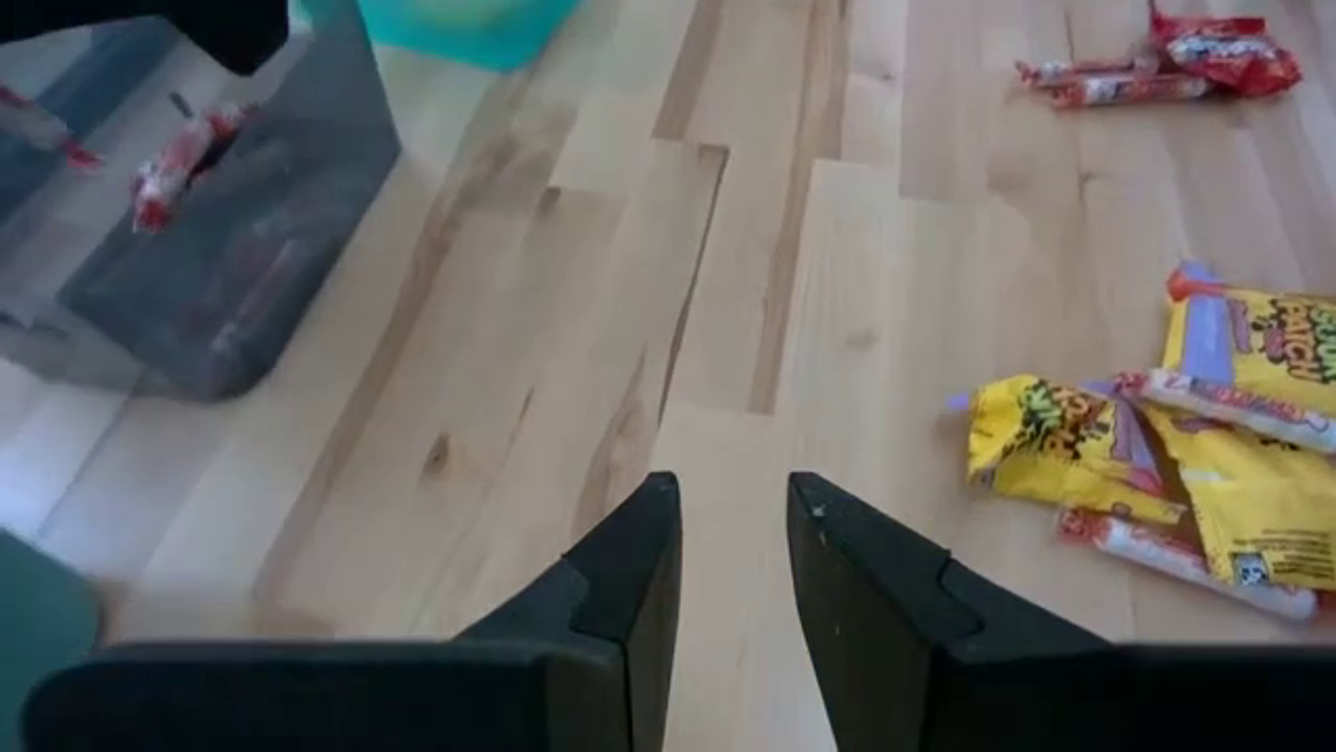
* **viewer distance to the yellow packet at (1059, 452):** 24.0 cm
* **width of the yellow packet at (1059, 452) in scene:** 4.2 cm
